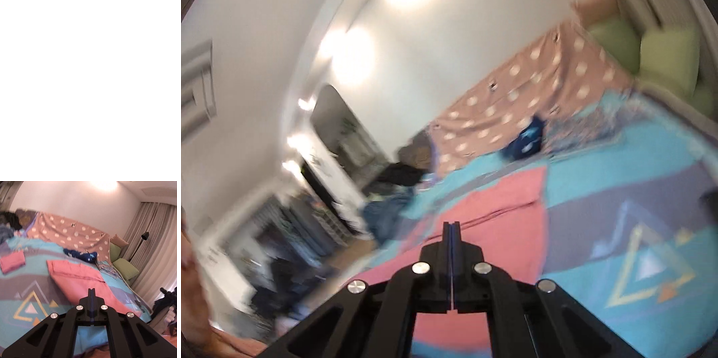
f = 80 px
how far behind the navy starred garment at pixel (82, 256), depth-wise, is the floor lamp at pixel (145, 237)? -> My estimate is 13.0 inches.
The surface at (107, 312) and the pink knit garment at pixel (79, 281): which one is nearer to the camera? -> That's the surface at (107, 312).
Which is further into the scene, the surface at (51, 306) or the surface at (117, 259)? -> The surface at (117, 259), by depth.
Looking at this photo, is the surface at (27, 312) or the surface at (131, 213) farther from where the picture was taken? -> the surface at (131, 213)
